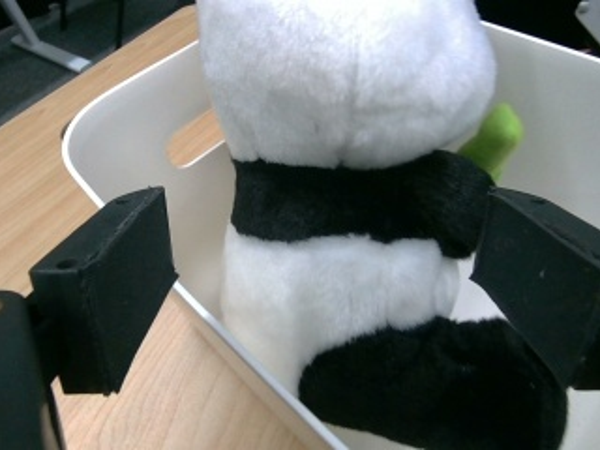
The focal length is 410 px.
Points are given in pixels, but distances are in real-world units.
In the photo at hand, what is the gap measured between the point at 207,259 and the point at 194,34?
14.19 inches

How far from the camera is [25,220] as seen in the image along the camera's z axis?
0.33 meters

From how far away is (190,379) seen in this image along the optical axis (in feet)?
0.81

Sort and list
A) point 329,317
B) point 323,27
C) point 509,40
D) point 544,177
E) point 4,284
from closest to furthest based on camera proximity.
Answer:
point 323,27
point 329,317
point 509,40
point 544,177
point 4,284

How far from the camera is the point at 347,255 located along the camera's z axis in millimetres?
132

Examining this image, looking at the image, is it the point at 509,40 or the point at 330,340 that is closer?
the point at 330,340

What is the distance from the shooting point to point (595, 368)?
2.74 inches

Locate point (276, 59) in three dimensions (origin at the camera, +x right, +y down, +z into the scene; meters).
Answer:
(-0.007, -0.048, 0.117)

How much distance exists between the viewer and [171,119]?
0.21 metres

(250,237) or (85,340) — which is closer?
(85,340)

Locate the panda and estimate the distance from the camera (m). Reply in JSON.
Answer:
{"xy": [344, 141], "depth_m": 0.128}

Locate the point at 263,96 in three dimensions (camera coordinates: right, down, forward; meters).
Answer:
(-0.011, -0.040, 0.127)

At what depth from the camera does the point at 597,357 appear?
6.9cm

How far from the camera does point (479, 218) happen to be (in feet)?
0.48

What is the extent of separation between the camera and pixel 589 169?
21.0 centimetres

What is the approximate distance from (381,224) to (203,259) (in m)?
0.16

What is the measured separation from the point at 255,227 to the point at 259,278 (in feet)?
0.06

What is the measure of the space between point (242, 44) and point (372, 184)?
0.06 metres
